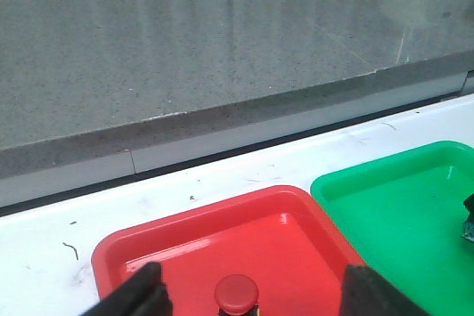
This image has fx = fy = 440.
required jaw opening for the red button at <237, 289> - 1.4 inches
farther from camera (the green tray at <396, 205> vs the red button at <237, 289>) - the green tray
